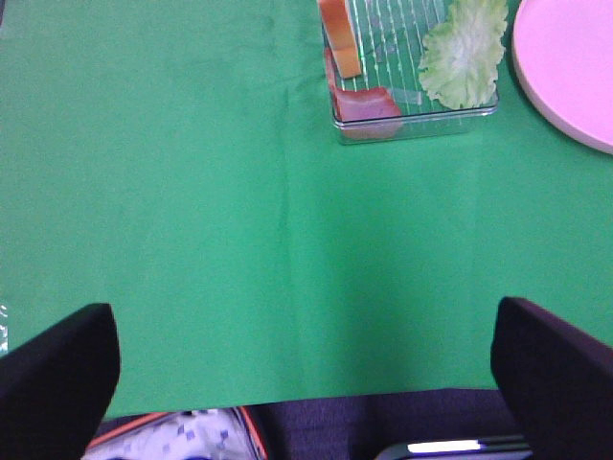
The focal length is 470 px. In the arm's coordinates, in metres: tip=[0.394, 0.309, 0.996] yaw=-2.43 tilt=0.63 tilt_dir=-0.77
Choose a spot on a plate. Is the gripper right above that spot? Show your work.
Plate: pixel (562, 37)
Where the gripper would land: (316, 336)
Offset right in the picture ≈ 0.215 m
Offset up in the picture ≈ 0.257 m
Picture right, in the arm's axes = (cos(yaw), sin(yaw)) = (cos(-2.43), sin(-2.43)) = (-0.757, -0.653)
Picture up, in the arm's axes = (-sin(yaw), cos(yaw)) = (0.653, -0.757)
Move = offset right × picture right + offset up × picture up = 0.215 × (-0.757, -0.653) + 0.257 × (0.653, -0.757) = (0.005, -0.335) m
Target = tip + move = (0.394, 0.309) + (0.005, -0.335) = (0.399, -0.026) m
Distance to move = √(0.005² + (-0.335)²) = 0.335 m
Lined up (within 0.02 m)? 0.335 ≥ 0.02, so no
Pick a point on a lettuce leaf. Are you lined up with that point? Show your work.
Lettuce leaf: pixel (465, 50)
Where the gripper would land: (316, 336)
Offset right in the picture ≈ 0.131 m
Offset up in the picture ≈ 0.249 m
Picture right, in the arm's axes = (cos(yaw), sin(yaw)) = (cos(-2.43), sin(-2.43)) = (-0.757, -0.653)
Picture up, in the arm's axes = (-sin(yaw), cos(yaw)) = (0.653, -0.757)
Move = offset right × picture right + offset up × picture up = 0.131 × (-0.757, -0.653) + 0.249 × (0.653, -0.757) = (0.063, -0.274) m
Target = tip + move = (0.394, 0.309) + (0.063, -0.274) = (0.457, 0.035) m
Distance to move = √(0.063² + (-0.274)²) = 0.281 m
Lined up (within 0.02 m)? 0.281 ≥ 0.02, so no
